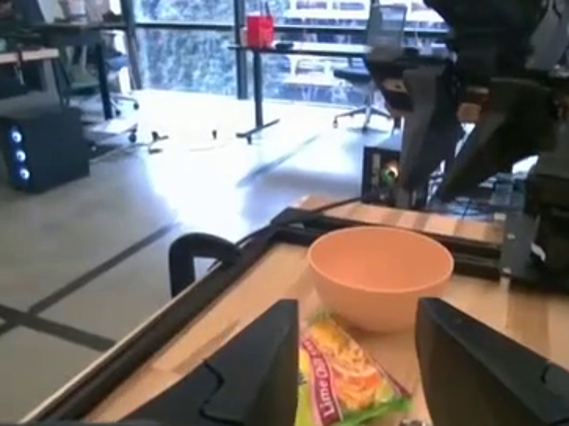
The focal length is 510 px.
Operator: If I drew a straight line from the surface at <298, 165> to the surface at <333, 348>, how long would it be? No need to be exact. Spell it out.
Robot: Twelve feet.
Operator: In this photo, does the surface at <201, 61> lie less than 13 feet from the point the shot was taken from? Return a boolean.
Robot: False
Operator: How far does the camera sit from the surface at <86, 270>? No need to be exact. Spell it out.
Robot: Eight feet.
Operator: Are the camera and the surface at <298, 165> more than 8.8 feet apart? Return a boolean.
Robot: True
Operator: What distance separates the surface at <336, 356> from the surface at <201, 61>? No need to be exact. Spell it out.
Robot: Seventeen feet.
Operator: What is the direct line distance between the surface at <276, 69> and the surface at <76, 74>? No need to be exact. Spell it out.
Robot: Six feet.
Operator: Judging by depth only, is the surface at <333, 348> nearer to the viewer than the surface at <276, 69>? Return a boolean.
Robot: True
